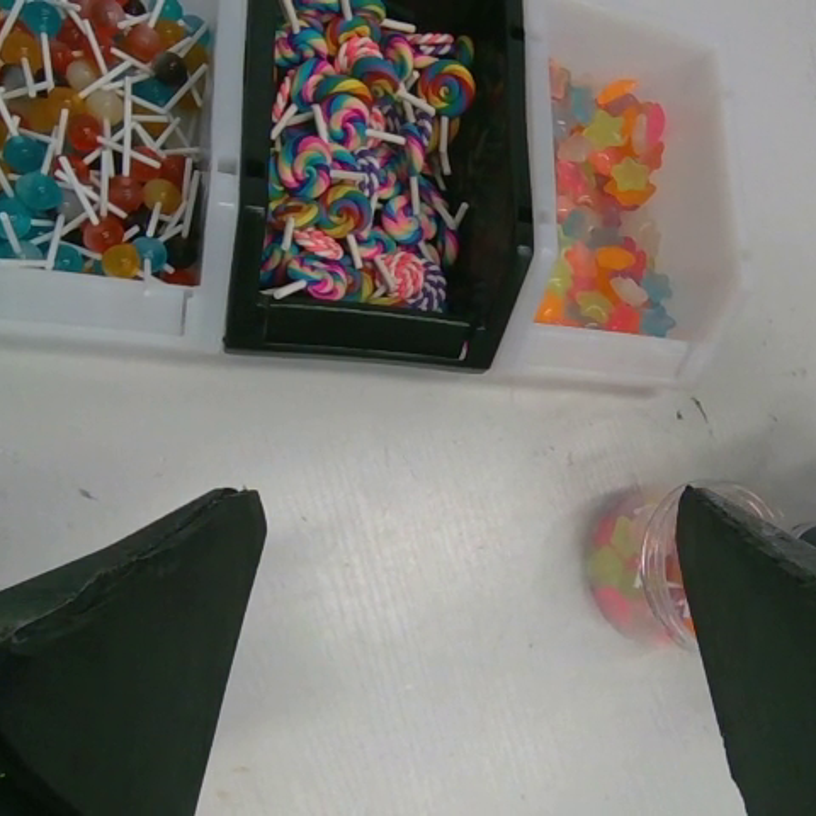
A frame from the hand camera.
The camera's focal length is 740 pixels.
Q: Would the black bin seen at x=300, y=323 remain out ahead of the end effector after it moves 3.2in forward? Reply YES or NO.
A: YES.
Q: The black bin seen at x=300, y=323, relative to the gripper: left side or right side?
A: Left!
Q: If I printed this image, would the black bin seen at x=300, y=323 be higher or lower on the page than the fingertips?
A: Higher.
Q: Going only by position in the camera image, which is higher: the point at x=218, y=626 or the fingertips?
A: The fingertips.
